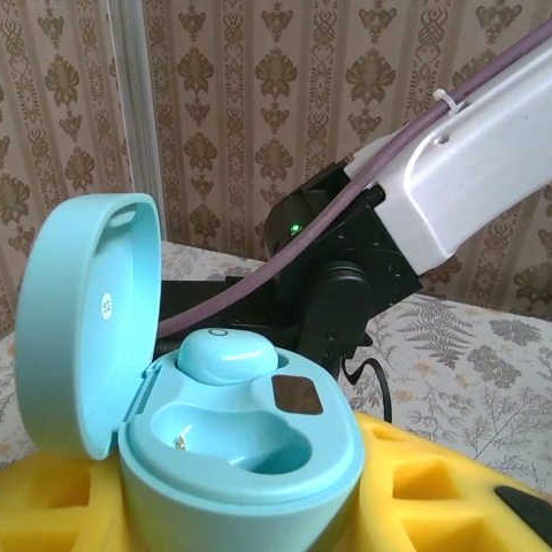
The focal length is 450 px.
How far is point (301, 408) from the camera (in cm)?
7.5
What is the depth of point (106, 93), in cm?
75.1
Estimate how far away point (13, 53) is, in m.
0.583
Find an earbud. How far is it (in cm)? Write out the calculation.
Position in the image: (217, 357)
Opposite edges: (177, 357), (277, 357)
Apparent size = 277 - 177 = 100 px
Real size ≈ 2.0 cm
Depth = focal length × real size / apparent size = 450 × 2.0 / 100 = 9.0 cm
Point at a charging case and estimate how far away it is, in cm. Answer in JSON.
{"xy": [232, 431], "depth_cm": 7.3}
